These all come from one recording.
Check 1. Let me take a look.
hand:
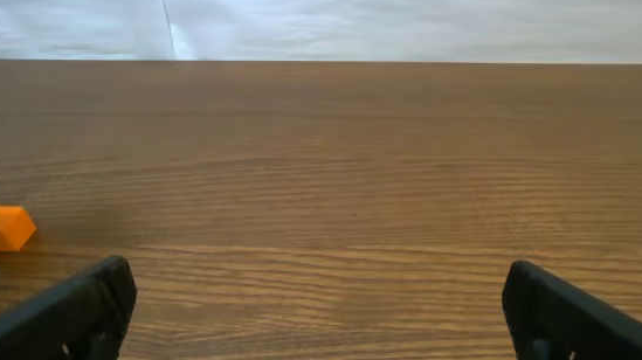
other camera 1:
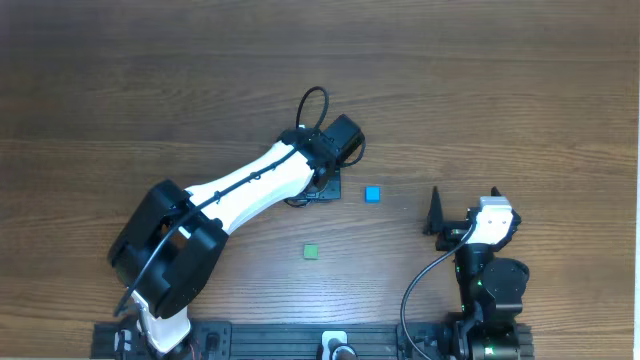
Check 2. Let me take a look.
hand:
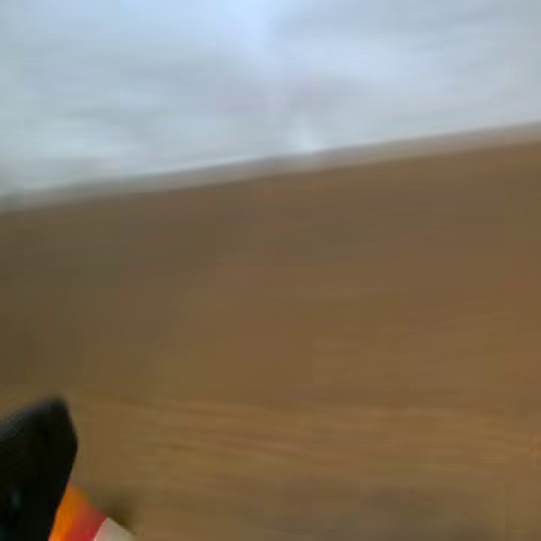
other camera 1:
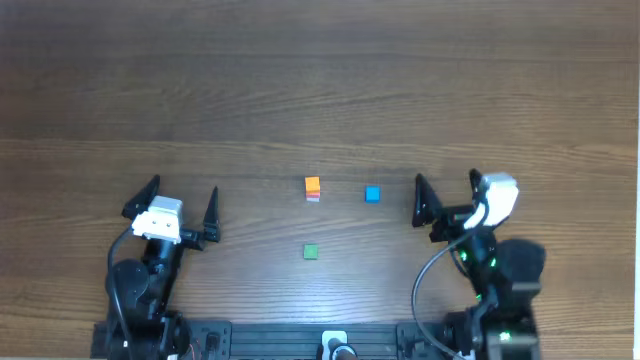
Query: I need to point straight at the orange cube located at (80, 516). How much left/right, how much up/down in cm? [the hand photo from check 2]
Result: left 14.1, down 19.4
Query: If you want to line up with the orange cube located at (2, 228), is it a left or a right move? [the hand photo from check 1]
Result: left
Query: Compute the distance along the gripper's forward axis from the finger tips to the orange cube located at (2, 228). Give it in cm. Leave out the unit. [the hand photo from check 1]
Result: 15.9
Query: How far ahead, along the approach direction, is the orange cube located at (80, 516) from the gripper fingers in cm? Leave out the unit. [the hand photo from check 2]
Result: 11.5
